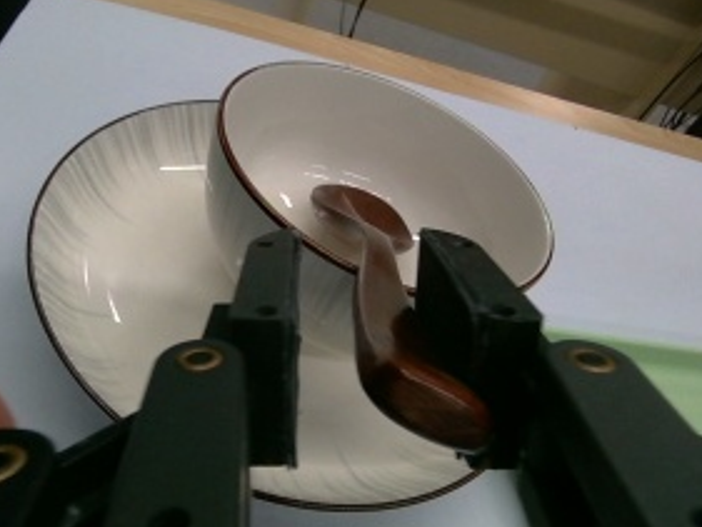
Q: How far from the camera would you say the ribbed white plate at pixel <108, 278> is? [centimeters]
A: The depth is 18.3 centimeters.
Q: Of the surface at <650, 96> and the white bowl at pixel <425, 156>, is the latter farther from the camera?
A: no
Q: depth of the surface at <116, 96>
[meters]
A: I'd estimate 0.270 meters.
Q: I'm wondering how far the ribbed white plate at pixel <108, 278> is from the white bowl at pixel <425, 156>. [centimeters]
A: ~13.0 centimeters
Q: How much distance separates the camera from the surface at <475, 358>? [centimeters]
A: Its depth is about 8.2 centimeters.
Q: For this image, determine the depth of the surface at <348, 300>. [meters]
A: 0.133 meters, roughly.
